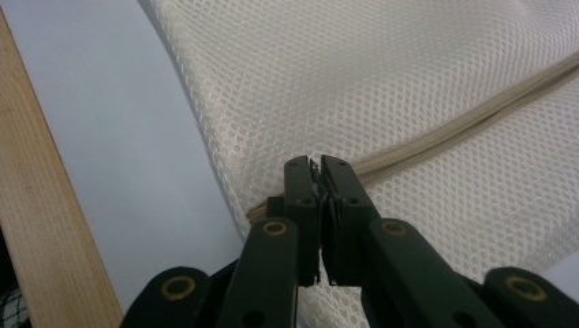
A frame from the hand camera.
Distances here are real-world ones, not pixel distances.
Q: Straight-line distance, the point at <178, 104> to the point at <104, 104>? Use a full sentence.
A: The Euclidean distance from the point at <178, 104> to the point at <104, 104> measures 3.1 centimetres.
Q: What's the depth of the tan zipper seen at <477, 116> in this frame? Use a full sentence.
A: Measured from the camera, the tan zipper seen at <477, 116> is 14.4 centimetres away.
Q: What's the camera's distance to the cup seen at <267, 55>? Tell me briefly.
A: This photo doesn't show any cup.
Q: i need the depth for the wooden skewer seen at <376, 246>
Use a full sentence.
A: This image doesn't seem to have a wooden skewer in it.
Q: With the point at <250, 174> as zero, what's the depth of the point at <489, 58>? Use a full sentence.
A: The offset in depth of the point at <489, 58> relative to the point at <250, 174> is 5.5 centimetres.
